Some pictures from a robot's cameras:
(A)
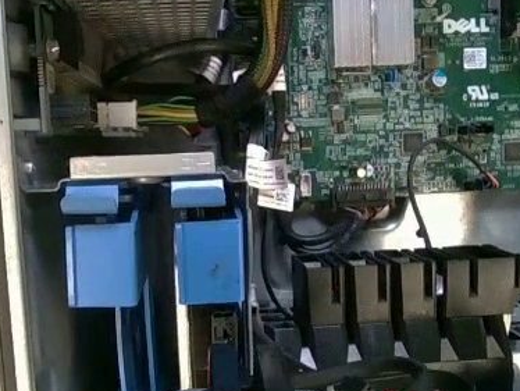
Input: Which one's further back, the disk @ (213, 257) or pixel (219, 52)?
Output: pixel (219, 52)
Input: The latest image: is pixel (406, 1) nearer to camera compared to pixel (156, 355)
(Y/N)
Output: N
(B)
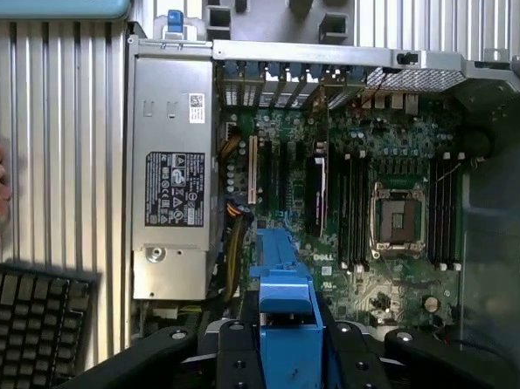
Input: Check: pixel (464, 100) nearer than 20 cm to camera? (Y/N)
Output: N
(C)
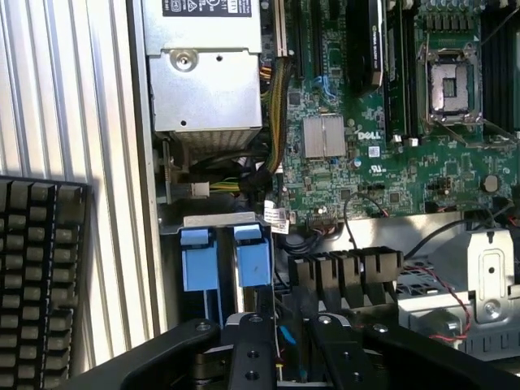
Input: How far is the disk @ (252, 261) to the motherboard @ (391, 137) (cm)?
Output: 23.4 cm
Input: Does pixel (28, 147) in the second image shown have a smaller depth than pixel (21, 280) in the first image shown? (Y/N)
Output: N
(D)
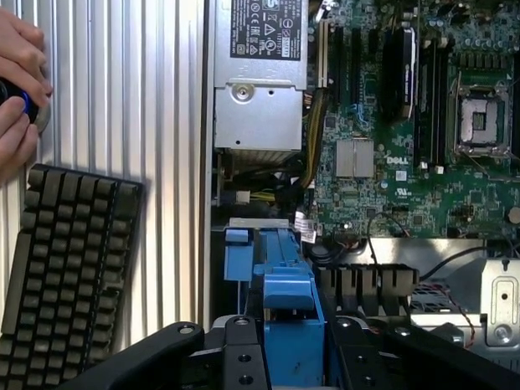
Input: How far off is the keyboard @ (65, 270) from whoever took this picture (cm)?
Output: 36.7 cm
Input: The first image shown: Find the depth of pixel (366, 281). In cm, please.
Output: 24.5 cm
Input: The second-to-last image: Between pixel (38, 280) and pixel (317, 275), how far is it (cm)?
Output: 26.6 cm
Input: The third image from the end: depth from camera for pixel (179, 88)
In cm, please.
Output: 29.4 cm
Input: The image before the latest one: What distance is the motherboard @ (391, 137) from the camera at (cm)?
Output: 35.0 cm
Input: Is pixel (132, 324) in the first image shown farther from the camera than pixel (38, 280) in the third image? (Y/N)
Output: N
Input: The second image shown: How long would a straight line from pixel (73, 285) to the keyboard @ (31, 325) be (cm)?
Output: 6.9 cm
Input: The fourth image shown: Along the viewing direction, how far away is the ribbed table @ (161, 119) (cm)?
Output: 40.2 cm
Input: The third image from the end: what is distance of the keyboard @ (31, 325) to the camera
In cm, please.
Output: 41.8 cm
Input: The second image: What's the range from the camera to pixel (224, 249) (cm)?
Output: 40.0 cm
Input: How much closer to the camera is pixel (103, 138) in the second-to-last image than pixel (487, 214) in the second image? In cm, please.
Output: 8.7 cm
